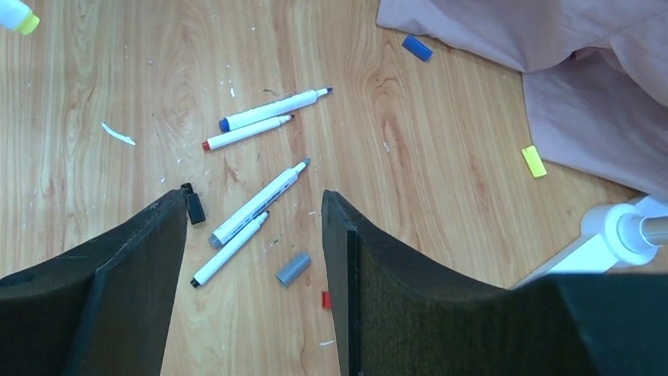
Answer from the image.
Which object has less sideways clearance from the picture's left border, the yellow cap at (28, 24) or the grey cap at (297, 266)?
the yellow cap
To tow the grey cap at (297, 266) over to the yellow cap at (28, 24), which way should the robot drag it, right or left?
left
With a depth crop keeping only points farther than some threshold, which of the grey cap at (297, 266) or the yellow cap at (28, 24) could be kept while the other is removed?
the grey cap
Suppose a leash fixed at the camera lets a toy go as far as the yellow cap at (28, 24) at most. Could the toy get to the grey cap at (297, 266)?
no
